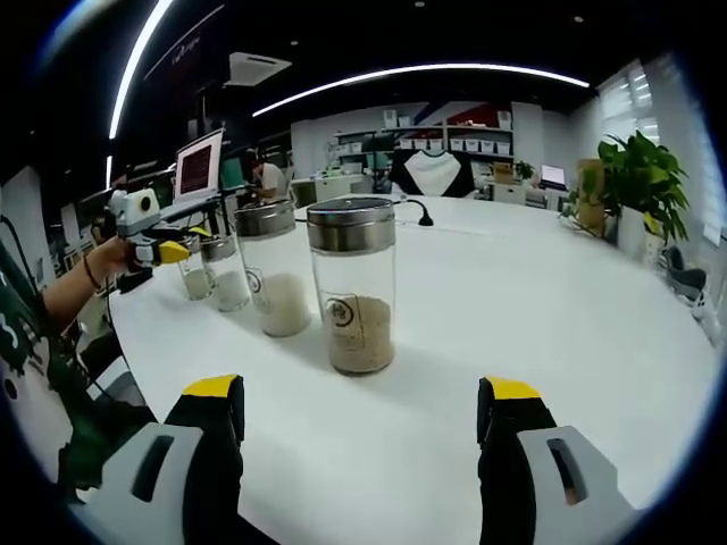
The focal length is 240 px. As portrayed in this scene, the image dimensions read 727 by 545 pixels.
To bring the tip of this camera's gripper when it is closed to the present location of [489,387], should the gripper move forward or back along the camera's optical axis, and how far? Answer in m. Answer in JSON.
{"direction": "back", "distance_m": 0.038}

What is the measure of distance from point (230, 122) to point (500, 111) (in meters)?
4.679

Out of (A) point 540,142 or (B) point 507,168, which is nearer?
(B) point 507,168

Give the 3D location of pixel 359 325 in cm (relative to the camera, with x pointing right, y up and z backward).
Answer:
(-0.1, -3.4, -15.0)

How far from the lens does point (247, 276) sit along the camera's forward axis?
196mm

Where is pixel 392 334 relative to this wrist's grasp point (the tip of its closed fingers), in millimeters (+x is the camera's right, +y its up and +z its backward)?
(11, 9, -44)

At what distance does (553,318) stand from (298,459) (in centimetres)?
27.1

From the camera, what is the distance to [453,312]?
0.764 feet

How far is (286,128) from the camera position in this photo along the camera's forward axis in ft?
17.610

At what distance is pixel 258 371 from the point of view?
0.567 feet

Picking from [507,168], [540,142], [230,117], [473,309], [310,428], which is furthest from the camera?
[540,142]

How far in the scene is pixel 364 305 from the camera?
0.145m

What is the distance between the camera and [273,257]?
0.186 metres

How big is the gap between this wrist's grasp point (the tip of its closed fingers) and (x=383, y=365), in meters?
0.046

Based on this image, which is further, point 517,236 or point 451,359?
point 517,236

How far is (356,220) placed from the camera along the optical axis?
12.2 centimetres

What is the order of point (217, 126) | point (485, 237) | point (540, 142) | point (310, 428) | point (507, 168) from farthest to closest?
point (540, 142) > point (507, 168) > point (217, 126) > point (485, 237) > point (310, 428)

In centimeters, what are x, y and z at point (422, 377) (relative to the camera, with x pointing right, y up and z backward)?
(4.5, -7.8, -16.2)

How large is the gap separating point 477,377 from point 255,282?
0.197m

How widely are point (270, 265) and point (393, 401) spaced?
0.141 m

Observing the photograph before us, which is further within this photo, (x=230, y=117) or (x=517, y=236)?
(x=230, y=117)

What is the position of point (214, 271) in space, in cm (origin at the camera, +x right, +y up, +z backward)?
(-16.7, 0.0, -23.6)

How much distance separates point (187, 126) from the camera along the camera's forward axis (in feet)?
4.407

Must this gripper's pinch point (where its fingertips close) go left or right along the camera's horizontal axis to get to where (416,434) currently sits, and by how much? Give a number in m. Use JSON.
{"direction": "right", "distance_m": 0.022}

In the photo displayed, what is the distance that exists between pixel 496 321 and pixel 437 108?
5400mm

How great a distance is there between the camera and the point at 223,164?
4.986ft

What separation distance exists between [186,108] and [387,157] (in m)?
3.641
